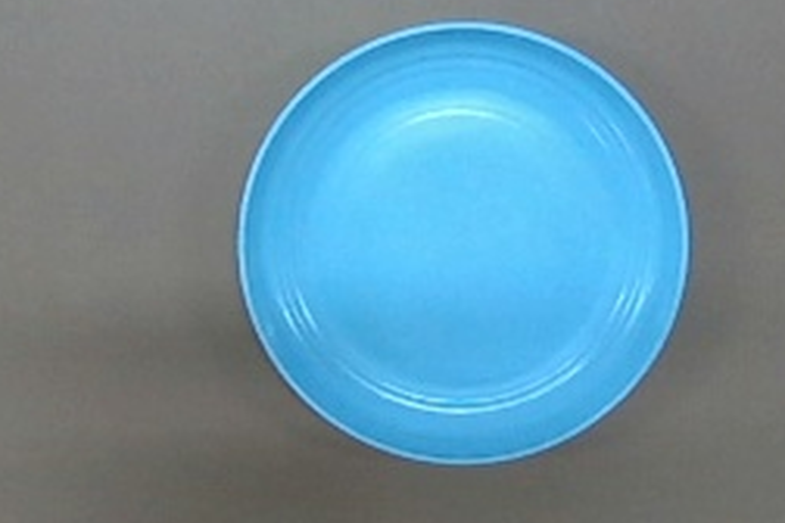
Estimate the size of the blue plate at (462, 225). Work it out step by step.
Actual size: about 19.6 cm
Edge pixels: (241, 242), (686, 242)
Apparent size = 686 - 241 = 445 px
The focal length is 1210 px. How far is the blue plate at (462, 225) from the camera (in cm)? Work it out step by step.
Distance = focal length * actual size / apparent size = 1210 * 19.6 / 445 = 53.3 cm
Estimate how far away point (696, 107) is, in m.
0.547
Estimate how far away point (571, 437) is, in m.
0.533
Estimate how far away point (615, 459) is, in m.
0.563
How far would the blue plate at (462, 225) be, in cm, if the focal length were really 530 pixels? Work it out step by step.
Distance = focal length * actual size / apparent size = 530 * 19.6 / 445 = 23.3 cm
